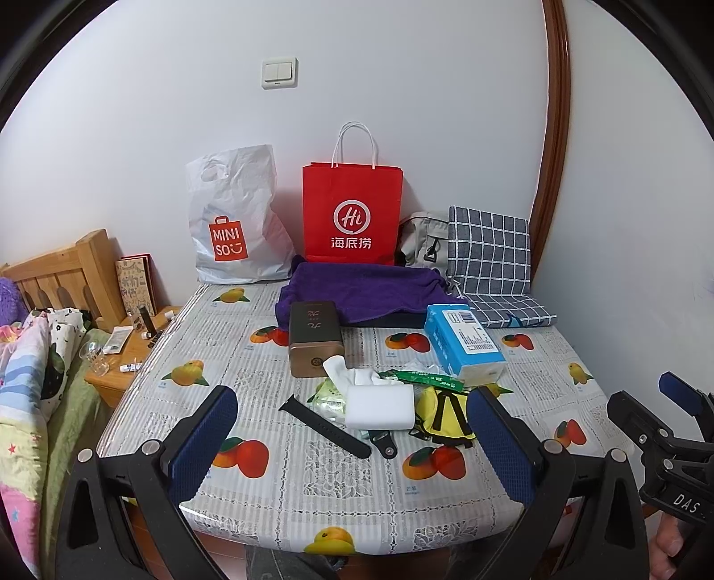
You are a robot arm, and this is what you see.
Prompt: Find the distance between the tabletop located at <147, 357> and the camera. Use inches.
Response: The tabletop located at <147, 357> sits about 15.8 inches away.

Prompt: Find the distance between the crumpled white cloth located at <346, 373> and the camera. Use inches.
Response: The crumpled white cloth located at <346, 373> sits about 14.1 inches away.

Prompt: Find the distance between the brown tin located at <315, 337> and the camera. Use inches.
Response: The brown tin located at <315, 337> sits about 15.5 inches away.

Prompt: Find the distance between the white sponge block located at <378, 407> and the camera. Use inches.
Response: The white sponge block located at <378, 407> sits about 11.9 inches away.

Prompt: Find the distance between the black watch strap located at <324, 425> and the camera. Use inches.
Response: The black watch strap located at <324, 425> sits about 13.2 inches away.

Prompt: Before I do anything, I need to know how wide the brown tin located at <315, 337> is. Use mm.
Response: Around 77 millimeters, I'd say.

